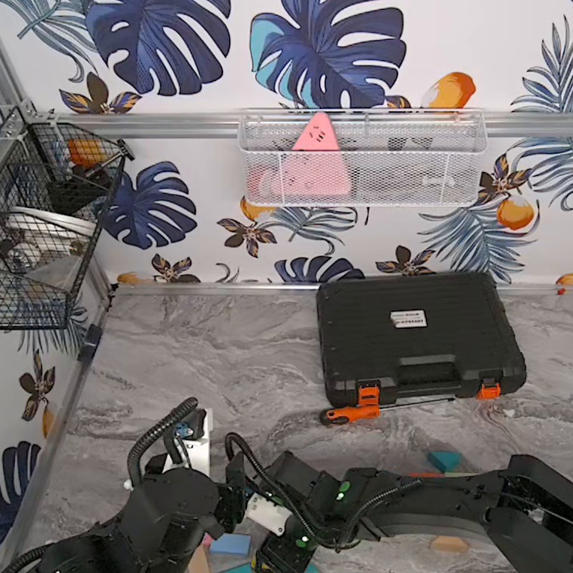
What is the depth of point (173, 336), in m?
1.163
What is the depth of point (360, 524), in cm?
64.7
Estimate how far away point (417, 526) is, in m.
0.598
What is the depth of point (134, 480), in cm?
47.8
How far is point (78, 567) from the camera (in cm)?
47.2
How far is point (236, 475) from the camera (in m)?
0.620
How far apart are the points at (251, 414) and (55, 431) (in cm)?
38.2
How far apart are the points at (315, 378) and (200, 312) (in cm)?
30.7
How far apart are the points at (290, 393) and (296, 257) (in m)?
0.324
